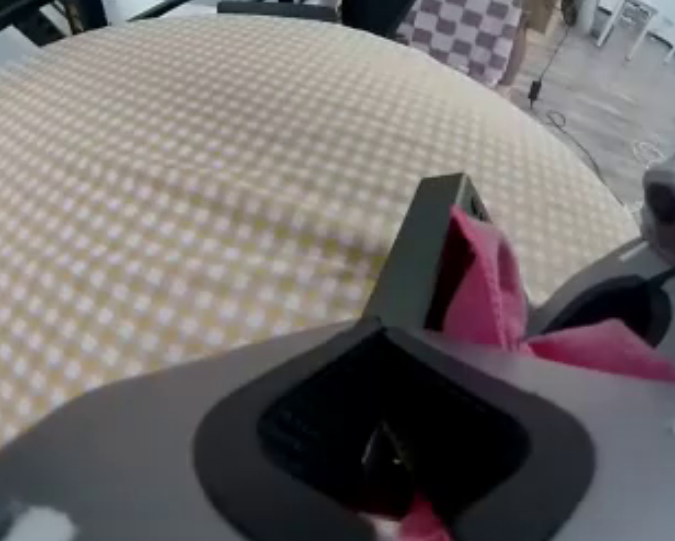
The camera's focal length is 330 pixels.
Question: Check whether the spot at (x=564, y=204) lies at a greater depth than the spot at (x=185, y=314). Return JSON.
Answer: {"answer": true}

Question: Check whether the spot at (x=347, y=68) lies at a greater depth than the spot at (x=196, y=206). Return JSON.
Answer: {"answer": true}

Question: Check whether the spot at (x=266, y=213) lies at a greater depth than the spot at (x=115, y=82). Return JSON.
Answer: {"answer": false}

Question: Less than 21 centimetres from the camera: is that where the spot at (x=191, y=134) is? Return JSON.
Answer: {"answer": false}

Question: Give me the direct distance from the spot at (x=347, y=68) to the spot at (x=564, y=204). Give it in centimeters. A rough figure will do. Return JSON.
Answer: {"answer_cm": 33}

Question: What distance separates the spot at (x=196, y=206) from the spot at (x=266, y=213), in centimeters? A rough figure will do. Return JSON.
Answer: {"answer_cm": 6}

